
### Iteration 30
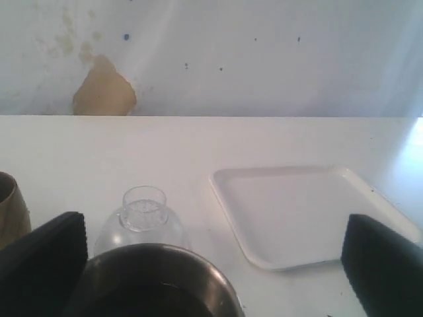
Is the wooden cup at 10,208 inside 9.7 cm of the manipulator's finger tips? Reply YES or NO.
NO

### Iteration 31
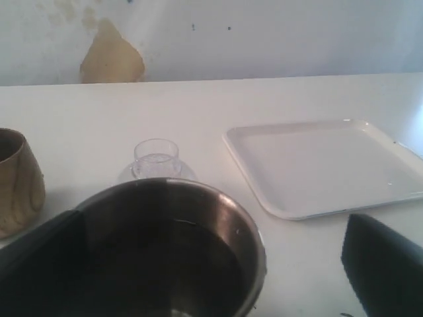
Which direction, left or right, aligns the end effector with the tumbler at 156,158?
left
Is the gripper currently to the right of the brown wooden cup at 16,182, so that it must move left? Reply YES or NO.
YES

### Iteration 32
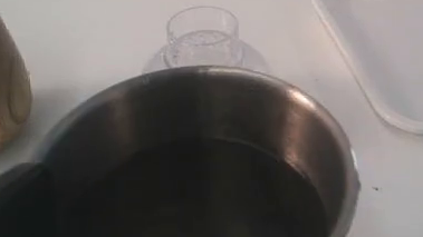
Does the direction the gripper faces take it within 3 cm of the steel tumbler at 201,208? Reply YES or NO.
NO

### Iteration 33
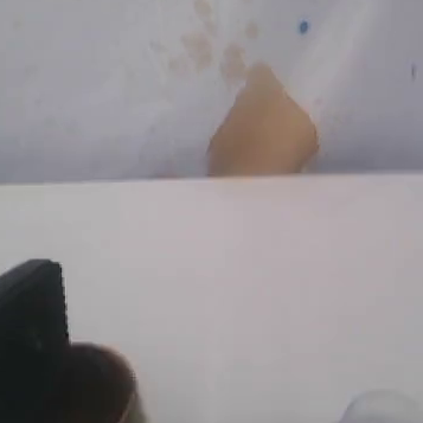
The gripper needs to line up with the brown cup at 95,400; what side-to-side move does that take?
left by 8.9 cm
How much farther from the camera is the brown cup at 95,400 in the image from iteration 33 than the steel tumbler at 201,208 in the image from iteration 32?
7.2 cm
